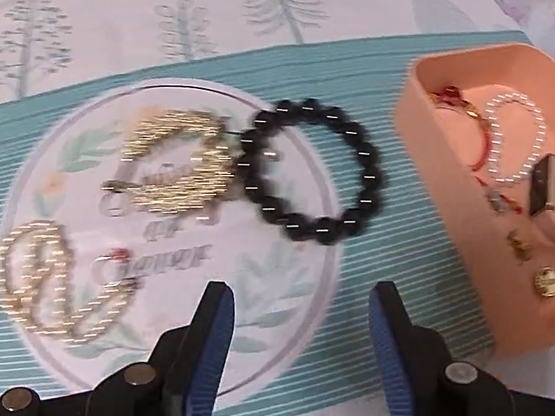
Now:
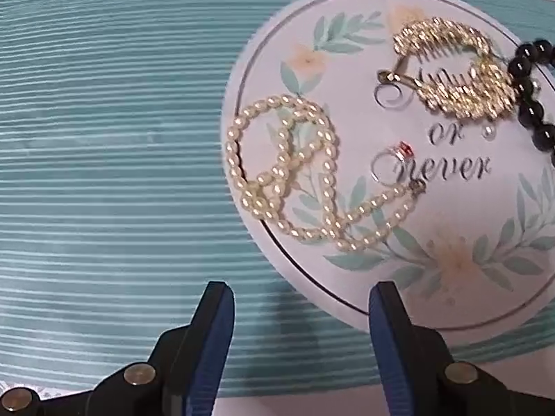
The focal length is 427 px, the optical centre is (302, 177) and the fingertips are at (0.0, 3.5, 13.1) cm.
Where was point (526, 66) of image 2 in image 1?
[258, 137]
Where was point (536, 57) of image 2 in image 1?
[277, 122]
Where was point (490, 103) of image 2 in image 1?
[196, 194]
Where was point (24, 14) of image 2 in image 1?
out of view
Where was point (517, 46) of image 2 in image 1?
[256, 115]
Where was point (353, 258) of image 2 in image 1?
[85, 349]
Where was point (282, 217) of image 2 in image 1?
[34, 320]
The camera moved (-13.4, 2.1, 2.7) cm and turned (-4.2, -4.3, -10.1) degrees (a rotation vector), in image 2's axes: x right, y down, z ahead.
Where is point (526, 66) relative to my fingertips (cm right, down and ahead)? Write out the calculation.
Match in image 1: (258, 137)
Lens distortion: too large to triangulate
Estimated depth ≈ 21.8 cm
Right of the camera ≈ 13.0 cm
Down from the camera ≈ -6.5 cm
From the fingertips = (right, down, depth) − fingertips = (13.0, -6.5, 21.8) − (0.0, 3.5, 13.1) = (13.0, -10.0, 8.7) cm
If I closed now, would that point be between the fingertips? no
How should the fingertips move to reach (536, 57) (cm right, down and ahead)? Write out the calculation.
Match in image 1: (277, 122)
Lens distortion: too large to triangulate
Estimated depth ≈ 22.5 cm
Right of the camera ≈ 14.3 cm
Down from the camera ≈ -7.3 cm
From the fingertips = (right, down, depth) − fingertips = (14.3, -7.3, 22.5) − (0.0, 3.5, 13.1) = (14.3, -10.8, 9.4) cm
If I closed now, would that point be between the fingertips? no
